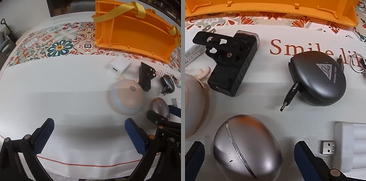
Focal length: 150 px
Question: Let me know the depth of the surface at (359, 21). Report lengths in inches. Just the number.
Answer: 8.4

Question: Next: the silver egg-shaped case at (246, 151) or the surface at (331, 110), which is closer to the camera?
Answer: silver egg-shaped case at (246, 151)

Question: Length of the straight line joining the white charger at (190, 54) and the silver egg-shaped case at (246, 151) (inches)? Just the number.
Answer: 5.1

